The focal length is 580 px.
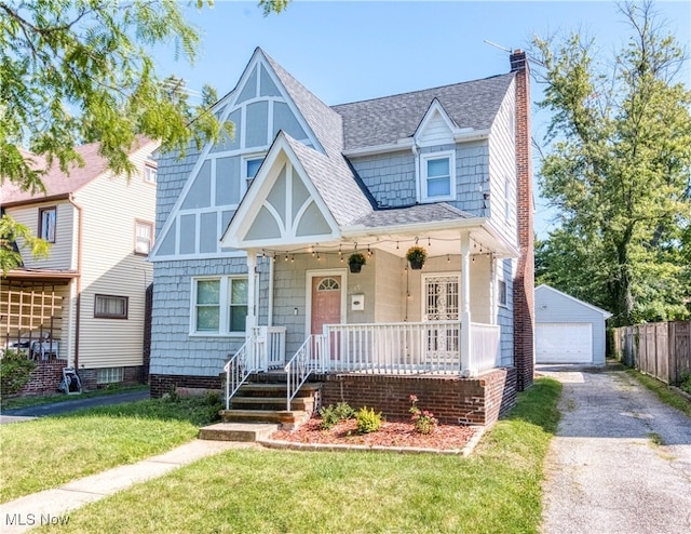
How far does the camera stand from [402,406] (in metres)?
10.3

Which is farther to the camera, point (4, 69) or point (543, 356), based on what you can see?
point (543, 356)

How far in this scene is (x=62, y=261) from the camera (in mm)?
20172

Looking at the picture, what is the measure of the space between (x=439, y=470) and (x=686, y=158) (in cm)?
2990

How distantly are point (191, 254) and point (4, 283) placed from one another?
27.3 feet

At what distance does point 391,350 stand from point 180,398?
229 inches

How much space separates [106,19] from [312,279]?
336 inches

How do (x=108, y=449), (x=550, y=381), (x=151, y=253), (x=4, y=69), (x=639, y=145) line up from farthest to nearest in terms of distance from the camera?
1. (x=639, y=145)
2. (x=550, y=381)
3. (x=151, y=253)
4. (x=108, y=449)
5. (x=4, y=69)

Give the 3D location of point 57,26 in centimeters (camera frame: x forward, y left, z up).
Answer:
(536, 267, 223)

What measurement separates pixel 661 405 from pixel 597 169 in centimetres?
1941

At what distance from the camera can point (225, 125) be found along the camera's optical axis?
22.1ft

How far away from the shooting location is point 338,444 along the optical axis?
8.71 m

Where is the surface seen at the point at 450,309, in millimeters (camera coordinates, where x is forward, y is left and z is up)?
(13320, -2429, -984)

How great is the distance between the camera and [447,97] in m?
15.4

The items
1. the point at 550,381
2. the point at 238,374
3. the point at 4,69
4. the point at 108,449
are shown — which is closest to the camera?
the point at 4,69

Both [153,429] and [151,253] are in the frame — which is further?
[151,253]

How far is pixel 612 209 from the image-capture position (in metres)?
28.7

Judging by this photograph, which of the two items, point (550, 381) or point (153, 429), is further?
point (550, 381)

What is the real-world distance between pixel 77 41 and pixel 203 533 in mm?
4782

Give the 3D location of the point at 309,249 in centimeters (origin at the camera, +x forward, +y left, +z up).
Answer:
(1276, 80, 39)

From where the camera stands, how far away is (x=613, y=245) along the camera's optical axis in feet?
98.2

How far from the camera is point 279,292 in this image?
44.7 ft

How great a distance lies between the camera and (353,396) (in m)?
10.7
